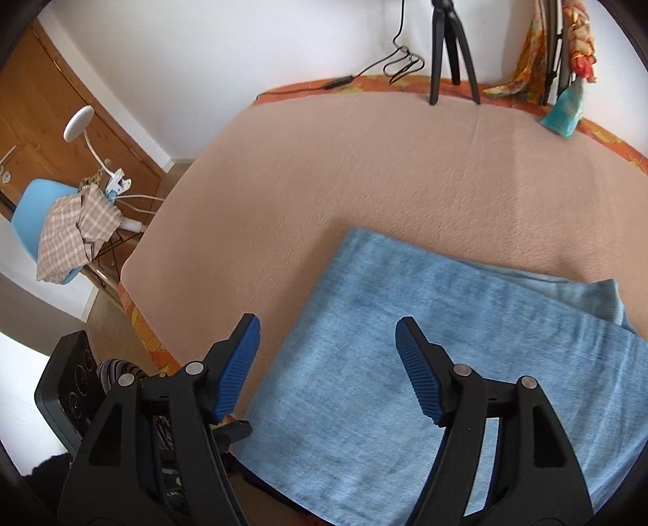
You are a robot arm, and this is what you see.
Prompt: Can you tell if point column 480, row 288 is closer to the camera than point column 182, row 320? True or false?
Response: true

Prompt: Need depth of point column 447, row 138 from the camera. I need it in inches. Leave out the unit.
Response: 10.7

Prompt: Next, the distance between point column 182, row 320 and point column 281, row 320. I need it in inches. Leave out the unit.
Response: 6.2

Prompt: I want to know how far point column 242, row 242 is from the camera. I need it in inches. Leave out the unit.
Response: 11.8

Prompt: What's the range from the camera to point column 202, row 378 in inches? Leave out the unit.
Response: 2.6

Prompt: What's the z-distance of point column 532, row 293 from the camera in inches? Leave out the unit.
Response: 6.1

Prompt: need distance point column 202, row 378 to point column 447, row 138
I need it in inches. Leave out the unit.
Response: 13.5

